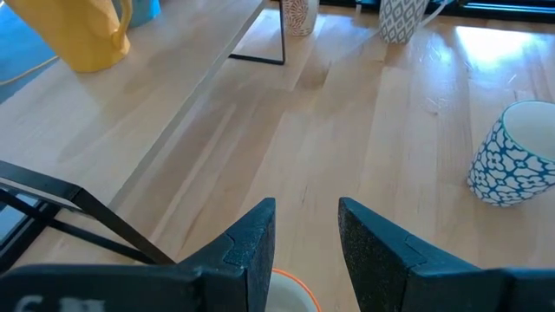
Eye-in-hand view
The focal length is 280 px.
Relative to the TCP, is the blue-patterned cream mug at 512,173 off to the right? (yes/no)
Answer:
Yes
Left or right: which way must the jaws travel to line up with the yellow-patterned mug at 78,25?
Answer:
Left
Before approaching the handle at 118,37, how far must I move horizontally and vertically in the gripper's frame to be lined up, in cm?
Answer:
18.8 cm to the left / 7.7 cm up
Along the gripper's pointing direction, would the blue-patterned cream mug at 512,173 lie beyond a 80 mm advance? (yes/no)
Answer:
Yes
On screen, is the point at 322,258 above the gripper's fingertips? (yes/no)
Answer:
No
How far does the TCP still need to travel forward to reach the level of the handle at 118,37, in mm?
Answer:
235 mm
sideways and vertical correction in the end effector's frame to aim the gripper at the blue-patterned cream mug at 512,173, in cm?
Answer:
22.9 cm to the right / 5.7 cm down
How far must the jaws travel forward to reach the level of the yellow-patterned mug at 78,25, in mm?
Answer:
204 mm
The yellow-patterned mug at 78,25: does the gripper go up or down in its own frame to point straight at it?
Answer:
Up
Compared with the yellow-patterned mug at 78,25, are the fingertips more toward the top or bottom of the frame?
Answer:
Bottom
